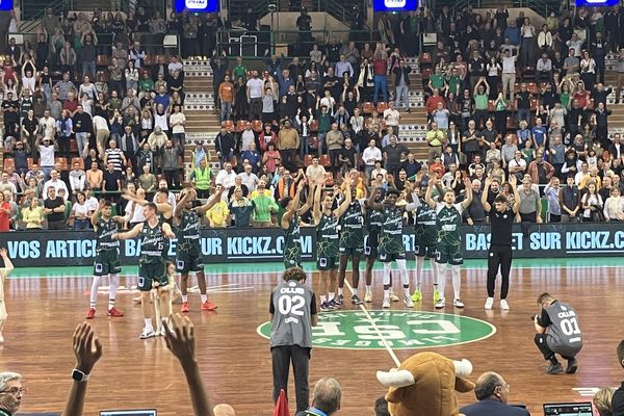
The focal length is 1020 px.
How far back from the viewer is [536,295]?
20.2 m

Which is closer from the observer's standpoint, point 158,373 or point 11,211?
point 158,373

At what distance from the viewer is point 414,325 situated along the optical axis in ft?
57.2

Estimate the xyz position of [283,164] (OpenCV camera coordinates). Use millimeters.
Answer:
(-844, -1273, 30094)

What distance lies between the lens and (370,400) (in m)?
12.6

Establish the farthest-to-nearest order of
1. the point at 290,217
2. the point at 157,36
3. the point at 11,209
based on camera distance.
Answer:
the point at 157,36 > the point at 11,209 > the point at 290,217

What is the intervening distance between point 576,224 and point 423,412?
2246cm

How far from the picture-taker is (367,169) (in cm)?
2923

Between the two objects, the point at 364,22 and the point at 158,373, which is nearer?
the point at 158,373

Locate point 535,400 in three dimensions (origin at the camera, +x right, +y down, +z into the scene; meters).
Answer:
(2.74, 2.37, 12.52)

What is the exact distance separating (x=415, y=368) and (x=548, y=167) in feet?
81.8

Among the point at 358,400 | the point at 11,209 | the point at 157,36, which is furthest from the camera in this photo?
the point at 157,36

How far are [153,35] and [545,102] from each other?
13277mm

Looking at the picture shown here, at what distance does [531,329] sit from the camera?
673 inches

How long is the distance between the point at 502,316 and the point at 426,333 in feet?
7.15

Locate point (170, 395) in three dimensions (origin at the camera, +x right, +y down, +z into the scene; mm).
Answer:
(-1800, 2381, 12938)

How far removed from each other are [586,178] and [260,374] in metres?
16.3

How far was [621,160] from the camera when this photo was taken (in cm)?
2959

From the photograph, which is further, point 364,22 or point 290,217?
point 364,22

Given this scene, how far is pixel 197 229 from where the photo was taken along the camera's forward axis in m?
18.8

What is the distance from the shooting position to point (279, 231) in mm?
25875

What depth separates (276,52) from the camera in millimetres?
35812

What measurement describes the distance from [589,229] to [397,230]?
30.0 feet
